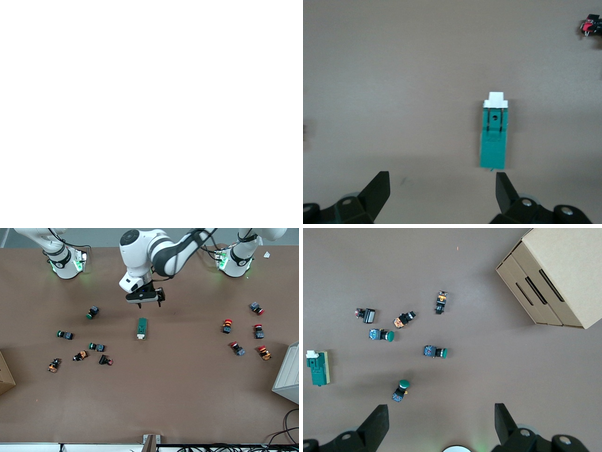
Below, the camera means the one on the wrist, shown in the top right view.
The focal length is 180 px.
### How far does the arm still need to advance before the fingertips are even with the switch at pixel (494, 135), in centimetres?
15.5 cm.

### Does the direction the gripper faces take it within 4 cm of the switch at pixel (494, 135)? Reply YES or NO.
NO.

